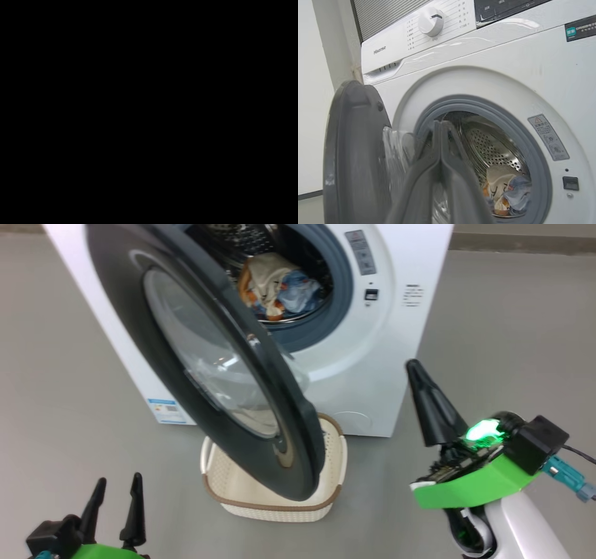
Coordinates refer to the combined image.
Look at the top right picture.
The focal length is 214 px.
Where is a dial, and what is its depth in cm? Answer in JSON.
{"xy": [430, 21], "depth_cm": 41.3}
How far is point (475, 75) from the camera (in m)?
0.388
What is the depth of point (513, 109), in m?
0.364
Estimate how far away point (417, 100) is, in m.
0.497
